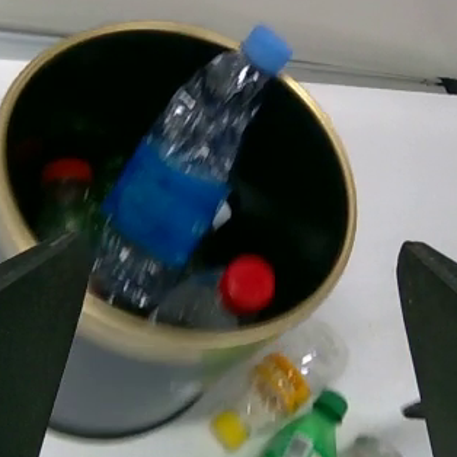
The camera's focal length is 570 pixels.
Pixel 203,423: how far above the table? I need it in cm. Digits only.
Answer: 0.0
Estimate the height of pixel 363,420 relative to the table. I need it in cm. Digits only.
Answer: 0.0
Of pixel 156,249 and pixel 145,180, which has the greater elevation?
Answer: pixel 145,180
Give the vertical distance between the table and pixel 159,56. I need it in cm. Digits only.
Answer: 23.7
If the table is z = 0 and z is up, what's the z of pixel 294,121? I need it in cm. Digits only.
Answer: 24.6
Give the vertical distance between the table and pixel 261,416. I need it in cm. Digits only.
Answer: 3.3
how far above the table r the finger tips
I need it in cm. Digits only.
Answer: 40.4
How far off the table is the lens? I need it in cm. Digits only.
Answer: 52.8
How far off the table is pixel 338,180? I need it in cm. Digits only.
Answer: 25.5
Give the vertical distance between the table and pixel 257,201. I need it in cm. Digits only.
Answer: 16.2
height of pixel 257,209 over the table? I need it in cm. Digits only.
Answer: 15.6
